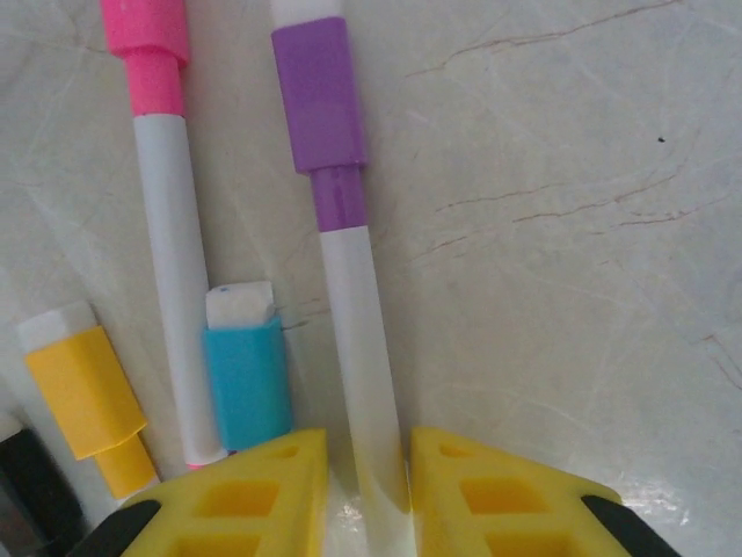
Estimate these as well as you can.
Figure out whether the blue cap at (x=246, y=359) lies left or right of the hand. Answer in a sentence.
With respect to the fingers, the blue cap at (x=246, y=359) is located on the left.
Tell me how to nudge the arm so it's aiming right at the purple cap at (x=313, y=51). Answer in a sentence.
Aiming the tool tip at the purple cap at (x=313, y=51) without moving forward requires 0.009 m to the left and 0.073 m up.
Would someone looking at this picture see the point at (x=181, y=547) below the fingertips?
Yes.
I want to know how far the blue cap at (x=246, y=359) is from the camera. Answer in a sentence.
The blue cap at (x=246, y=359) sits 0.086 m from the camera.
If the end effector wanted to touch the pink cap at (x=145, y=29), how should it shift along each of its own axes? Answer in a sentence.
The displacement from the fingertips to the pink cap at (x=145, y=29) in the end-effector frame is 0.039 m to the left, 0.077 m up and 0.021 m forward.
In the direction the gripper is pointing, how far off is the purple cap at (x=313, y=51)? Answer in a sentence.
The axial distance from the jaws to the purple cap at (x=313, y=51) is 0.018 m.
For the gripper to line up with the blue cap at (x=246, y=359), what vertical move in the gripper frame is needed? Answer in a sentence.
In the wrist view, the vertical jog that puts the tool tip in line with the blue cap at (x=246, y=359) is 0.021 m up.
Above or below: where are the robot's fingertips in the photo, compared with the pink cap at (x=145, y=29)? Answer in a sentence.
In the photo, the robot's fingertips are below the pink cap at (x=145, y=29).
